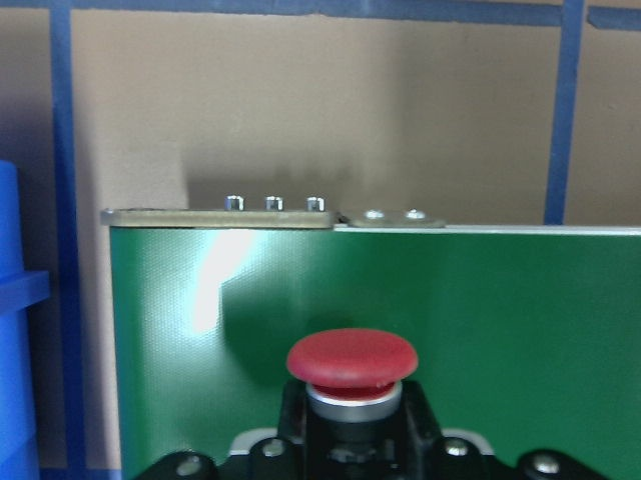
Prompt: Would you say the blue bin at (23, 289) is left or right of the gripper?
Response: left

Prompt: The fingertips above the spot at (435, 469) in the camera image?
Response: yes

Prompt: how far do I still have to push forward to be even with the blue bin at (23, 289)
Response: approx. 4.8 cm

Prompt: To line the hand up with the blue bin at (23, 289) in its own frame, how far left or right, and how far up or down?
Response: left by 14.6 cm, up by 3.1 cm

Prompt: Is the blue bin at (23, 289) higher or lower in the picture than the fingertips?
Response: higher

